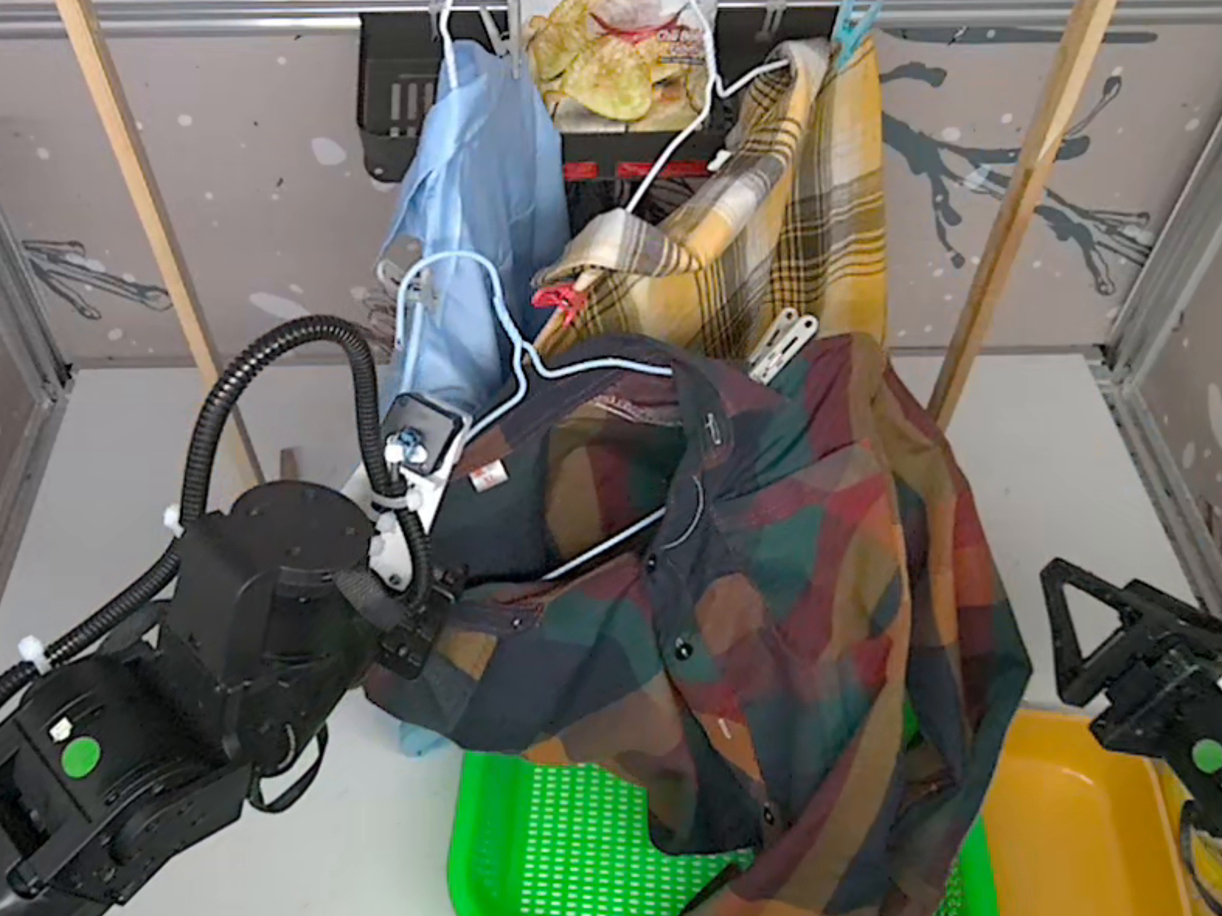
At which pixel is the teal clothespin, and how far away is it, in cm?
(853, 28), 79.0 cm
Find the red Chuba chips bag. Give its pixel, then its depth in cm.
(612, 45), 87.6 cm
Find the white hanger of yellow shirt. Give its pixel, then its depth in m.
(769, 69), 0.732 m
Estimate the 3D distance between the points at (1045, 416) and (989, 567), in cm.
52.2
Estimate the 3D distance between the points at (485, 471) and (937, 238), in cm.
74.9
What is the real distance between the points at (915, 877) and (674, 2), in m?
0.678
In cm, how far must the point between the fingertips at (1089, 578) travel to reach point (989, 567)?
13.8
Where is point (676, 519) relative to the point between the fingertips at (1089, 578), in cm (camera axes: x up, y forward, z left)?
3.3, 1.0, 23.1
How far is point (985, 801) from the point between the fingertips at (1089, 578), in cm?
25.3
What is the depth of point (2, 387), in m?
1.196
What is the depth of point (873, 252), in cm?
94.8
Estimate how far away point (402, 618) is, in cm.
56.5
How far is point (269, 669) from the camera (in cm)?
45.5
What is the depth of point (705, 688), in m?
0.741
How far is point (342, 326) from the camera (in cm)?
44.3
